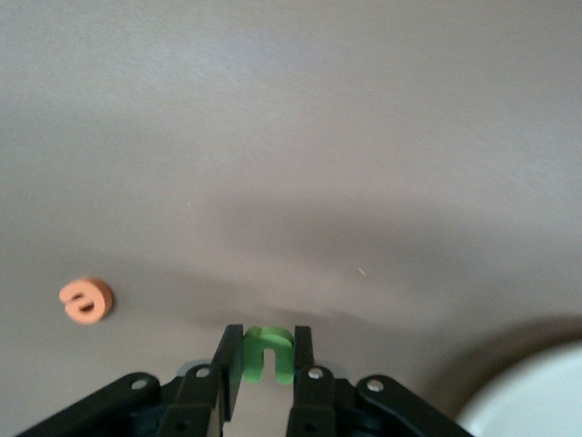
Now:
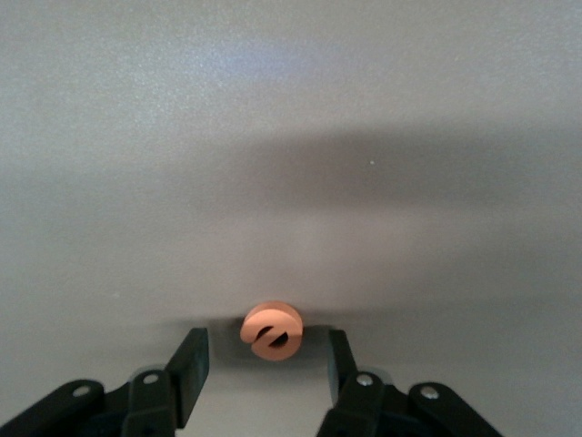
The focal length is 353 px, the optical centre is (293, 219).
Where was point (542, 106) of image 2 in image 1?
[307, 207]
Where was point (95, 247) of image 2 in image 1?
out of view
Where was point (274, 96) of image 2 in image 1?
[135, 136]
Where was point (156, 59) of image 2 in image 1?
[63, 82]
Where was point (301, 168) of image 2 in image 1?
[140, 191]
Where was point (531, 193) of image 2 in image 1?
[289, 262]
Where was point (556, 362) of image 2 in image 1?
[283, 388]
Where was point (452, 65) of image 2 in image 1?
[256, 159]
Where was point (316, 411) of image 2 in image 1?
[103, 374]
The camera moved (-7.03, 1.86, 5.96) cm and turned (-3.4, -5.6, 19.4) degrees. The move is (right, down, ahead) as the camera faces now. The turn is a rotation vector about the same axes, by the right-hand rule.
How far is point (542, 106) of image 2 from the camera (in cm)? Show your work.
Same point in image 1: (307, 207)
Lens distortion: small
With the camera's turn undone = (307, 207) rotated by (3.4, 5.6, -19.4) degrees = (333, 176)
Shift in x = 333 - 542 = -209 px
Pixels from centre = 333 - 293 = 40 px
Depth = (focal length * move right - pixels from centre * move ahead) / shift = (353 * (-7.03) - 40 * 5.96) / (-209) = (-2481.59 - 238.4) / (-209) = -2719.99 / (-209) = 13.0 cm
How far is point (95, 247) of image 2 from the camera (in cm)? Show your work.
Same point in image 1: out of view, so can't triangulate
Depth ~ 15.2 cm
